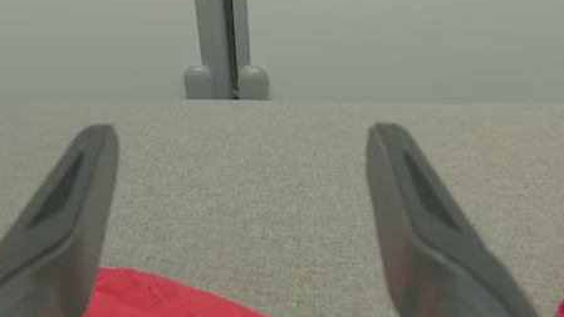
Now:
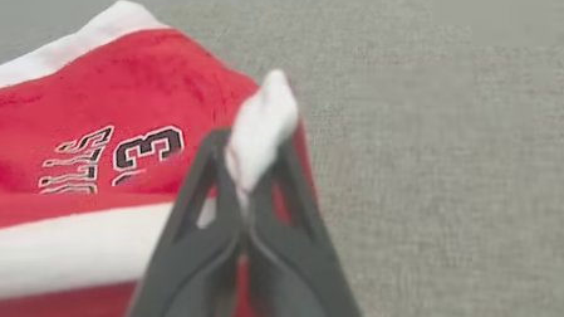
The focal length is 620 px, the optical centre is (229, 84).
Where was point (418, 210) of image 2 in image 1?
[297, 279]
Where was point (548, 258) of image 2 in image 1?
[384, 310]
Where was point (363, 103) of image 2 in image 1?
[259, 205]
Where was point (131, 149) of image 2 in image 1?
hidden
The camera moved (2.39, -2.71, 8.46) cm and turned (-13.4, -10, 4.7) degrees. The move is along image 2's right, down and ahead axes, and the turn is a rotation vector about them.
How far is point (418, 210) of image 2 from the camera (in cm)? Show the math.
Same point in image 1: (297, 279)
Lens distortion: small
Corrected for the turn = (297, 279) rotated by (13.4, 10, -4.7) degrees = (415, 121)
Parallax in y = 121 - 210 = -89 px
Pixels from centre = 121 - 84 = 37 px
Depth = (focal length × move down - pixels from centre × move ahead) / parallax = (620 × (-2.71) - 37 × 8.46) / (-89) = (-1680.2 - 313.02) / (-89) = -1993.22 / (-89) = 22.4 cm
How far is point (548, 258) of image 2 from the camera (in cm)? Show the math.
Same point in image 1: (384, 310)
Lens distortion: small
Corrected for the turn = (384, 310) rotated by (13.4, 10, -4.7) degrees = (506, 147)
Parallax in y = 147 - 258 = -111 px
Pixels from centre = 147 - 84 = 63 px
Depth = (focal length × move down - pixels from centre × move ahead) / parallax = (620 × (-2.71) - 63 × 8.46) / (-111) = (-1680.2 - 532.98) / (-111) = -2213.18 / (-111) = 19.9 cm
